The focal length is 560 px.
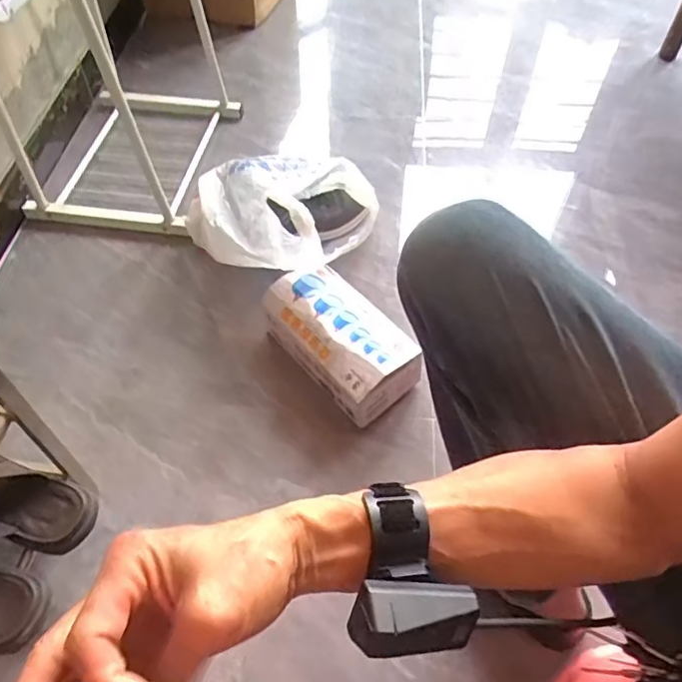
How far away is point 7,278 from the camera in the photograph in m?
1.029

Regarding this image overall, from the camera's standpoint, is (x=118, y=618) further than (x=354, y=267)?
No

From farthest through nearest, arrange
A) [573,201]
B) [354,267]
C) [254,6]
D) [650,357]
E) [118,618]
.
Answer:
1. [254,6]
2. [573,201]
3. [354,267]
4. [650,357]
5. [118,618]

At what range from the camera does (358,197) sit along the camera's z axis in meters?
1.130

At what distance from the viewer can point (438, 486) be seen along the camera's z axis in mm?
353

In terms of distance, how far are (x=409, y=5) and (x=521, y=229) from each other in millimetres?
1649

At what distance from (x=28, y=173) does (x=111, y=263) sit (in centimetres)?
22.3

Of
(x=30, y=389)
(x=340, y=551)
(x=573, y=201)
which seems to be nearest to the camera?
(x=340, y=551)

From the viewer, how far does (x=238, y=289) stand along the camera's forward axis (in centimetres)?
99.2

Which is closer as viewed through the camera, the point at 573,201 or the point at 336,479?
the point at 336,479

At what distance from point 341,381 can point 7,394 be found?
0.414 metres

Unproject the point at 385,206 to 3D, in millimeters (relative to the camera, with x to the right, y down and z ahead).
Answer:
(92, -278, 1146)

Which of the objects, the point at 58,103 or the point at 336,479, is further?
the point at 58,103

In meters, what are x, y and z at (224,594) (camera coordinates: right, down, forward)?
(-0.055, 0.119, 0.261)

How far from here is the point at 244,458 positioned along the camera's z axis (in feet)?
2.679

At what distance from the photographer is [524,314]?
40.3cm

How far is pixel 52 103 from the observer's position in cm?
125.0

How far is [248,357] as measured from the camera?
94.5cm

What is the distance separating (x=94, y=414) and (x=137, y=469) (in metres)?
0.125

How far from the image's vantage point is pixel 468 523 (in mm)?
336

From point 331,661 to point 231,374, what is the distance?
17.72 inches

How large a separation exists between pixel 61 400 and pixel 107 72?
507 millimetres

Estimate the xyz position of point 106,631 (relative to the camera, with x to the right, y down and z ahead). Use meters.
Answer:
(-0.103, 0.127, 0.243)
